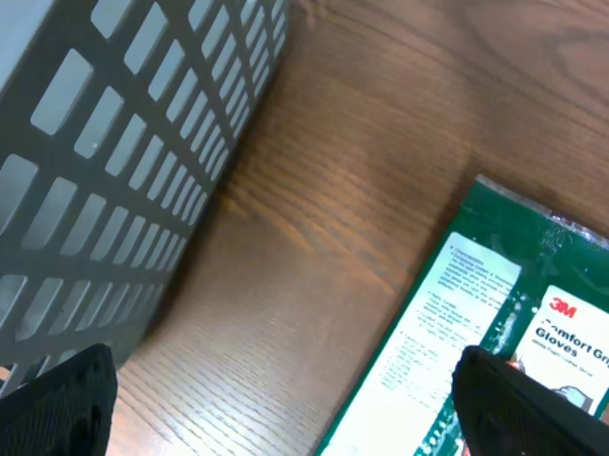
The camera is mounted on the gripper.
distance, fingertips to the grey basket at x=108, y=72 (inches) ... 4.8
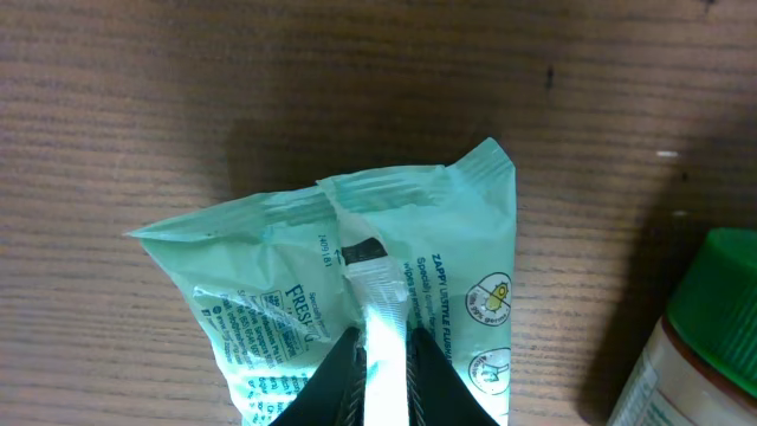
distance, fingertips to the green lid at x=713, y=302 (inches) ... 2.9
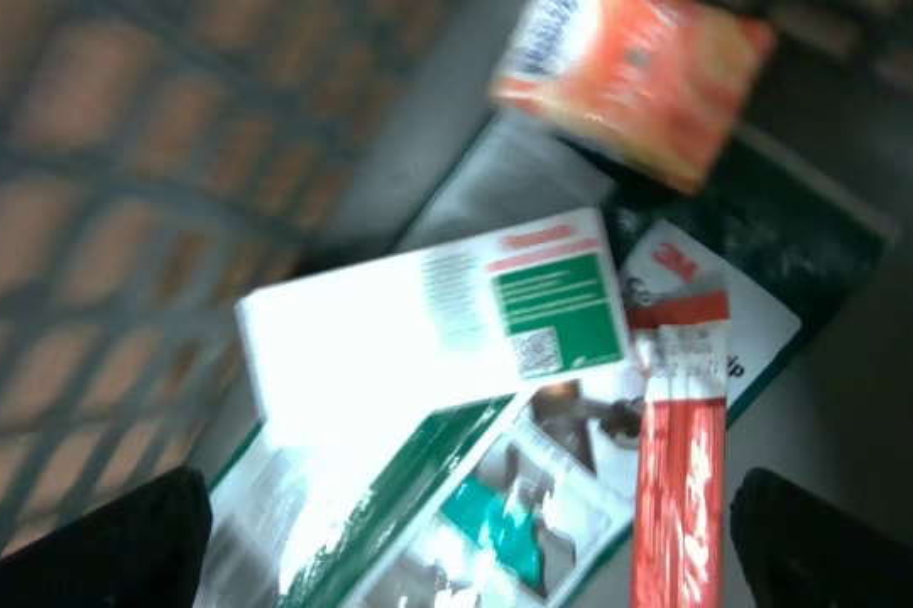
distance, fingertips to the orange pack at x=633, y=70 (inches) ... 5.5
